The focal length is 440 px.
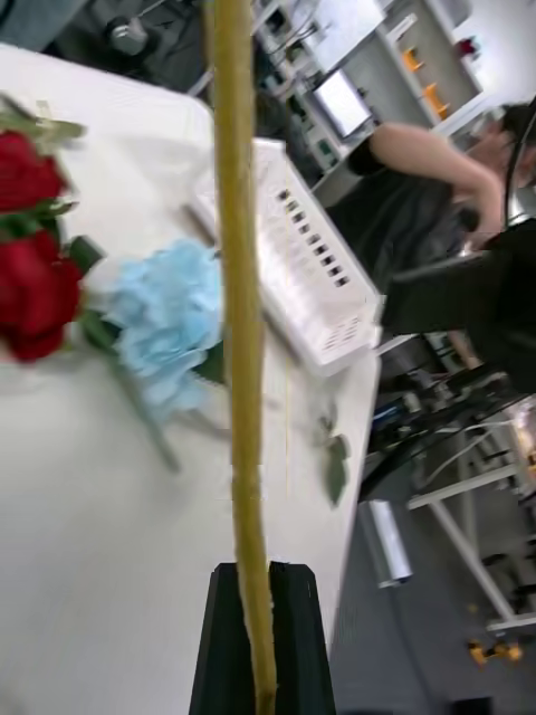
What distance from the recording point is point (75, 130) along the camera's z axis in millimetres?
503

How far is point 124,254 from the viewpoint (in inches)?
18.94

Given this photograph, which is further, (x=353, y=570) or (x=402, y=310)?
(x=353, y=570)

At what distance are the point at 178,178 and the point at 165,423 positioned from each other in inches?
16.95

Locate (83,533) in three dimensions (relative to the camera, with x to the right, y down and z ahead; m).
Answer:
(-0.125, 0.121, 0.298)

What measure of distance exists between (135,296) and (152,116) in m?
0.484

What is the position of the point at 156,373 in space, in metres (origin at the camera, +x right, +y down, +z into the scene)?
(-0.091, 0.013, 0.366)

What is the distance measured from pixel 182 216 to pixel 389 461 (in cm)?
76.2

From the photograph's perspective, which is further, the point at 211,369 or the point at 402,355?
the point at 402,355

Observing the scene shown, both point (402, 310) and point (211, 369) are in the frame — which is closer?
point (402, 310)

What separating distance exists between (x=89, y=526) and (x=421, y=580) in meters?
2.534

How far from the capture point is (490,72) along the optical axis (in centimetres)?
454.3

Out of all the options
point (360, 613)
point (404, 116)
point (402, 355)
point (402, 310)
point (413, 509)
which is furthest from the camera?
point (404, 116)

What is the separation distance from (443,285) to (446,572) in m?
3.008

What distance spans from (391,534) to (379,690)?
25.96 inches

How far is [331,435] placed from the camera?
2.153ft

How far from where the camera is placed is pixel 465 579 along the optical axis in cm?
282.3

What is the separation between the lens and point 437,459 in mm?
3344

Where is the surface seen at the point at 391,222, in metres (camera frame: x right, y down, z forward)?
(0.388, -0.417, 1.348)

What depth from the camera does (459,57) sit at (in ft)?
14.848

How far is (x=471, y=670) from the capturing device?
230.6 cm

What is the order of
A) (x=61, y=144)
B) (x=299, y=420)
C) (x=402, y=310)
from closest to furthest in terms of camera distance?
(x=402, y=310), (x=61, y=144), (x=299, y=420)

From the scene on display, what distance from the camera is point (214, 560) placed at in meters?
0.375
